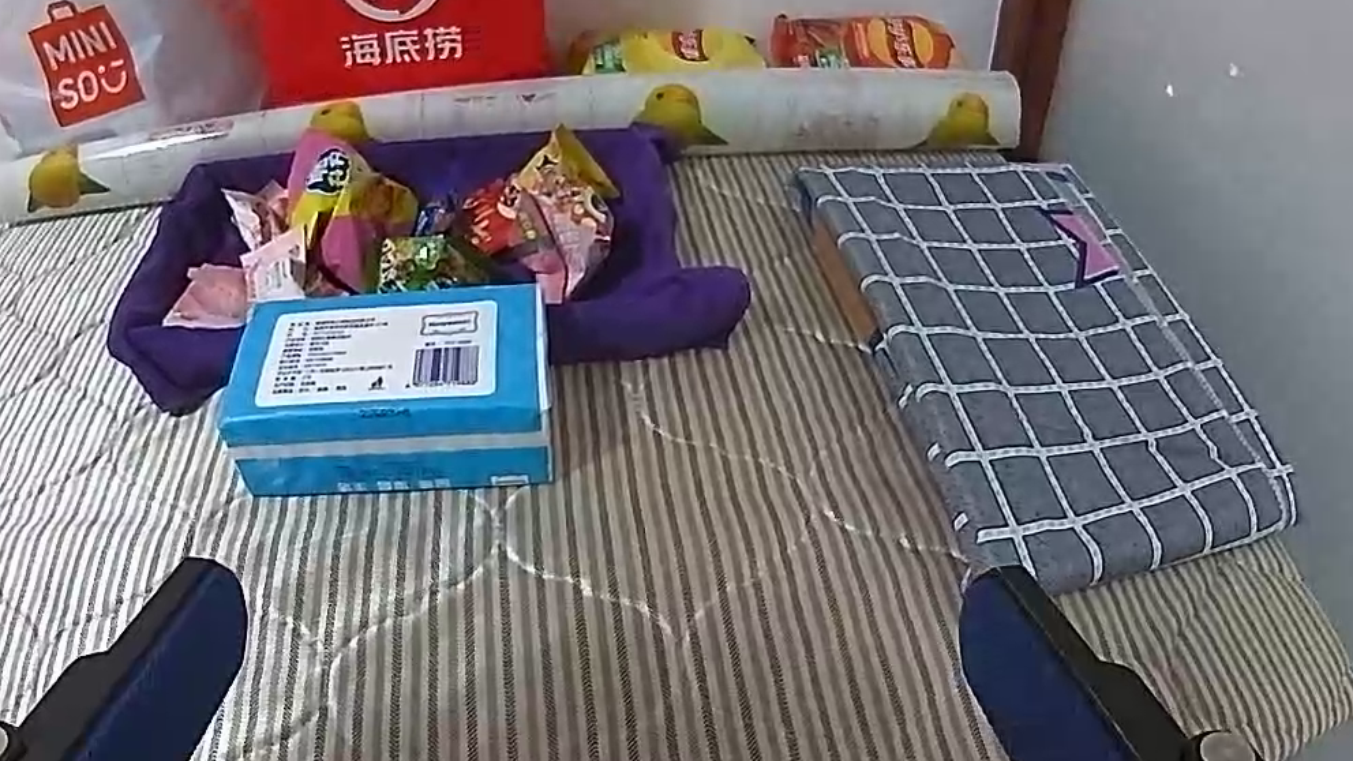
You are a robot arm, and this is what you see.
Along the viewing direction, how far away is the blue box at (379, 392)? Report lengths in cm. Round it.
37 centimeters.
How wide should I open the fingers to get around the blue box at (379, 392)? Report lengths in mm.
98 millimeters.
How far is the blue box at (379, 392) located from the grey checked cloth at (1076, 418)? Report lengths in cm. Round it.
36 centimeters.
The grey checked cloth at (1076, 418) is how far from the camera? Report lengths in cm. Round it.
40 centimeters.
